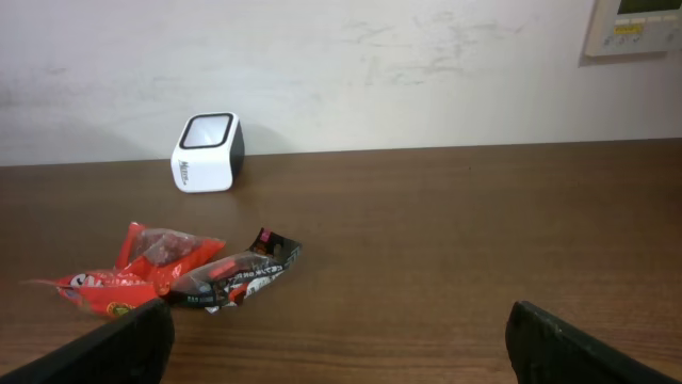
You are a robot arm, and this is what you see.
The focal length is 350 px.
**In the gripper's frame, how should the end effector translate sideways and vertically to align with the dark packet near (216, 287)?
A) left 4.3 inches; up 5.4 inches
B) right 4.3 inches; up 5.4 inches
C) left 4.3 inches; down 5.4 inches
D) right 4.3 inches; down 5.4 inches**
C) left 4.3 inches; down 5.4 inches

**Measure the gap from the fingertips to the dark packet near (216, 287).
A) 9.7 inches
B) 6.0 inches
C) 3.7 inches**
A) 9.7 inches

